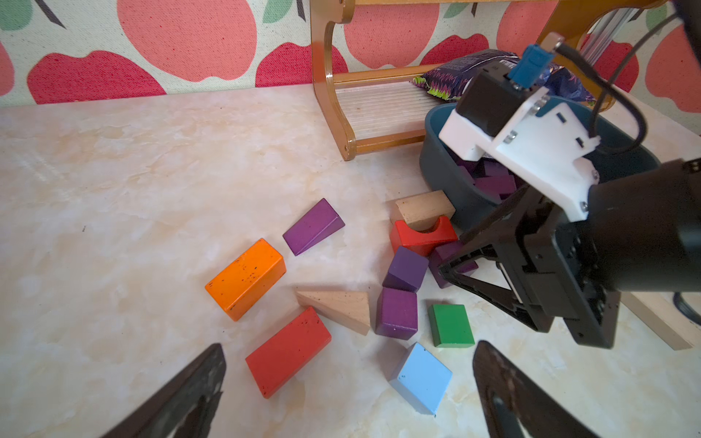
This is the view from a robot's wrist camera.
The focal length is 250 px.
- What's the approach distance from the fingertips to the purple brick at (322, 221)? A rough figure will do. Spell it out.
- one hundred sixty-one millimetres
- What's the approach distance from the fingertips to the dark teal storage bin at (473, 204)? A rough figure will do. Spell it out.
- one hundred fifty-five millimetres
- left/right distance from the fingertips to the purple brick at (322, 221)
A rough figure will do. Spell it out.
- left by twenty-four millimetres
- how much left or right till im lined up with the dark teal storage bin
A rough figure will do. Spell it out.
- right by one hundred twenty-four millimetres
